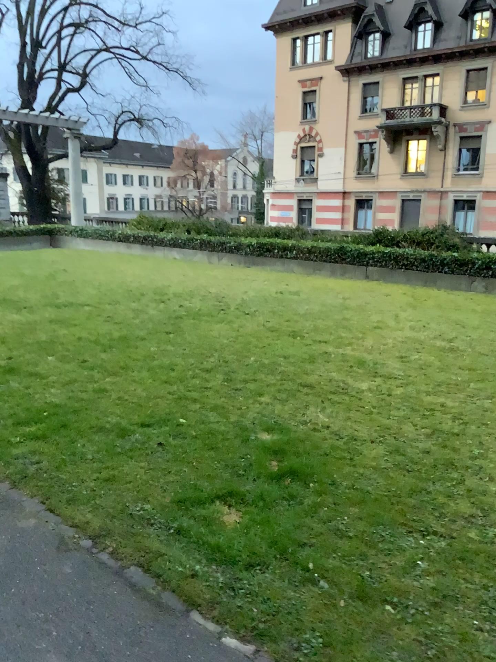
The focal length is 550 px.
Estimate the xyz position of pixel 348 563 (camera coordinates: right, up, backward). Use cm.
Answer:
(43, -102, -234)

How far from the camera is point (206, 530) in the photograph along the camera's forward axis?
257 centimetres

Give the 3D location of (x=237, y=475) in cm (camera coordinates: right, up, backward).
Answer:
(-5, -85, -308)

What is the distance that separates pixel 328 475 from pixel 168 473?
35.5 inches

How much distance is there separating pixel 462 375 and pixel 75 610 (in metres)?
3.83

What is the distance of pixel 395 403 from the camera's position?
416 centimetres

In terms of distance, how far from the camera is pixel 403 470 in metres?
3.13

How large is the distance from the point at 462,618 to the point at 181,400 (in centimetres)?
263

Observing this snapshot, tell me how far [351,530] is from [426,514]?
410 mm

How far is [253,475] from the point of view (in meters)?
3.07

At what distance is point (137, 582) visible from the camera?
2.23 meters

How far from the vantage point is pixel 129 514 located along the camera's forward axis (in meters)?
2.70

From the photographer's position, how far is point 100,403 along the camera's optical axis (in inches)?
164

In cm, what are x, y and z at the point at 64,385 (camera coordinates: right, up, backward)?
(-150, -51, -453)

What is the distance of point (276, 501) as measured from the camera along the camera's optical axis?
2805 millimetres

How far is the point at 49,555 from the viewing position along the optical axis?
2.40m

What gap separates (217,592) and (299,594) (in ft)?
1.06
